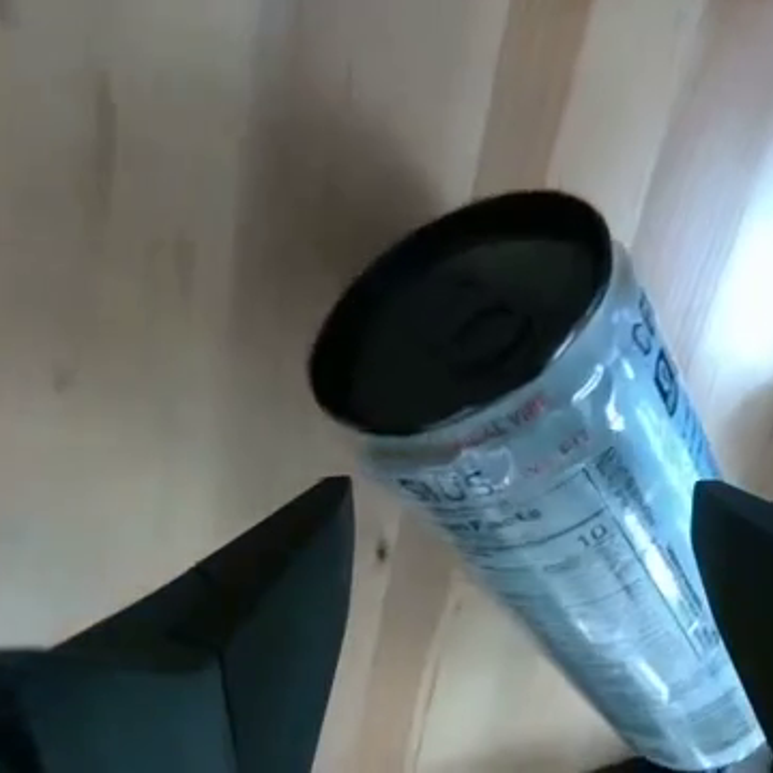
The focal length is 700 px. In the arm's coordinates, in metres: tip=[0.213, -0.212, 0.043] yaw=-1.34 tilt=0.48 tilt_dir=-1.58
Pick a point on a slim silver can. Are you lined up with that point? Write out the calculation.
Slim silver can: at (550, 494)
Going straight down, the gripper lands at: (543, 508)
Error right in the picture: about -0.002 m
Error up in the picture: about 0.008 m
Picture right, in the arm's axes = (cos(yaw), sin(yaw)) = (cos(-1.34), sin(-1.34)) = (0.229, -0.973)
Picture up, in the arm's axes = (-sin(yaw), cos(yaw)) = (0.973, 0.229)
Move = error right * picture right + error up * picture up = -0.002 * (0.229, -0.973) + 0.008 * (0.973, 0.229) = (0.007, 0.004) m
Target = tip + move = (0.213, -0.212) + (0.007, 0.004) = (0.220, -0.208) m
Length of the move = sqrt(0.007^2 + 0.004^2) = 0.008 m
Lined up (within 0.02 m)? 0.008 < 0.02, so yes
